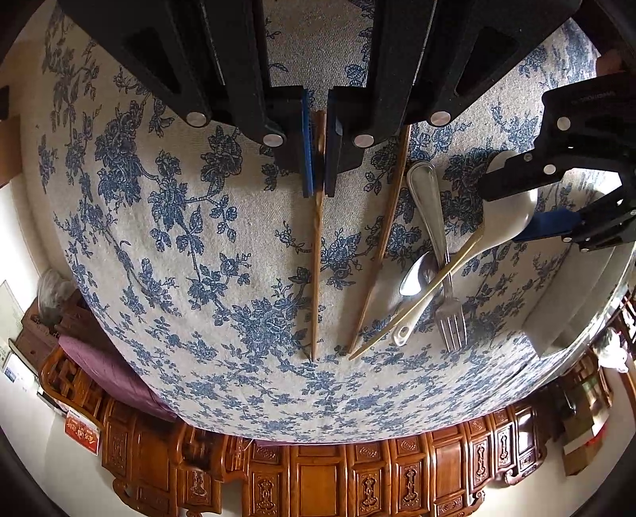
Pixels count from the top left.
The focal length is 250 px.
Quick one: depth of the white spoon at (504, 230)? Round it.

0.12 meters

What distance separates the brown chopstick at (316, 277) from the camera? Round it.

0.16 meters

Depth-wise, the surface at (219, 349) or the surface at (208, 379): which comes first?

The surface at (219, 349)

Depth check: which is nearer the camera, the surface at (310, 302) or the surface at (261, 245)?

The surface at (261, 245)

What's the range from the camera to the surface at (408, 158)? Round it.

0.12 meters

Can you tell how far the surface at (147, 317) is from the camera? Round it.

0.19 meters

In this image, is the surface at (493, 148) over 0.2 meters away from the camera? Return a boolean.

False

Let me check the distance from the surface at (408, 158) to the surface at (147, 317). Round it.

0.26 meters

